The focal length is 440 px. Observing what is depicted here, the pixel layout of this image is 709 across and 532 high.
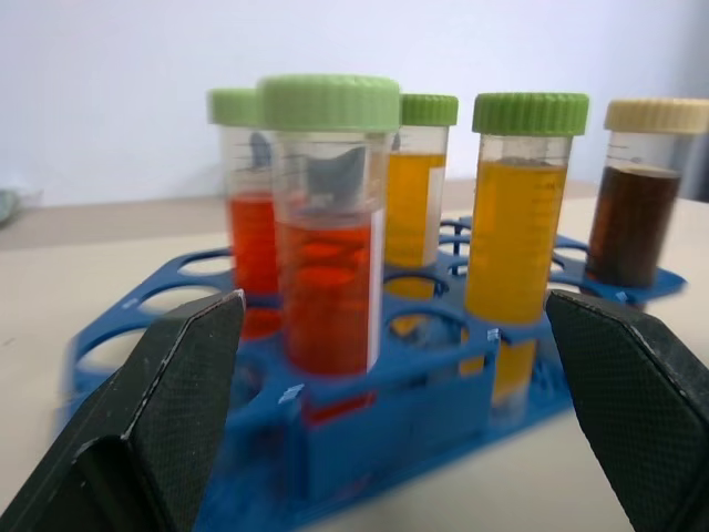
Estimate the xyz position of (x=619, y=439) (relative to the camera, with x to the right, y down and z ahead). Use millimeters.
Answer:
(44, 29, 72)

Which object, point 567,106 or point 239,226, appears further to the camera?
point 239,226

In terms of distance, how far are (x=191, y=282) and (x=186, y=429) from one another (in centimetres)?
13.7

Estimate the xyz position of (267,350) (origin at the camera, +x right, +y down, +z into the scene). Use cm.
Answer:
(-2.8, 2.7, 14.3)

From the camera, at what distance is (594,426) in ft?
0.262

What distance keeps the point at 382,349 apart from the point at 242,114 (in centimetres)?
10.7

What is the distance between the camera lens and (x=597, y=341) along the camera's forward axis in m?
0.079

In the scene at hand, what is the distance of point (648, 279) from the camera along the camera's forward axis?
0.190 meters

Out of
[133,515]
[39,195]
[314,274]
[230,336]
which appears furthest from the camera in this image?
[39,195]

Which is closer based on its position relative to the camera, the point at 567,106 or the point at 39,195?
the point at 567,106

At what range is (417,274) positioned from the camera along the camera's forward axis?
0.685 feet

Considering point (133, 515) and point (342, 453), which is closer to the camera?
point (133, 515)

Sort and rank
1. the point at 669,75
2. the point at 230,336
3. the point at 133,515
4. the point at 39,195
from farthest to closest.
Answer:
the point at 669,75, the point at 39,195, the point at 230,336, the point at 133,515

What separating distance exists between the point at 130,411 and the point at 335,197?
2.90 inches

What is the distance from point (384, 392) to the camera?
13.7 cm

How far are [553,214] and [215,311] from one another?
4.57 inches

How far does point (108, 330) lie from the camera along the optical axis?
0.154 m

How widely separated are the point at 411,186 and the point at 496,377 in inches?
3.77

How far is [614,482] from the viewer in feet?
0.243

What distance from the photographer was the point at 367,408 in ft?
0.438

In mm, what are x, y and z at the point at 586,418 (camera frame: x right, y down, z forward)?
(44, 29, 83)

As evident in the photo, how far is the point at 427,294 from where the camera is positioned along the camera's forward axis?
20.2 centimetres
